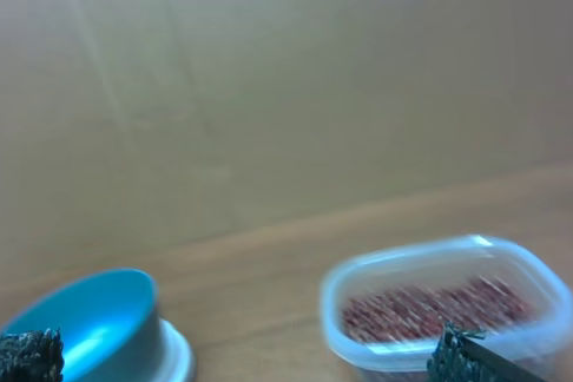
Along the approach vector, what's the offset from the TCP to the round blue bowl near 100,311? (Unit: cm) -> 25.8
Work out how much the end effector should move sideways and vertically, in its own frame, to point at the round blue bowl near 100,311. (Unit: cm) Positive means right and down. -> [-16.4, 20.1]
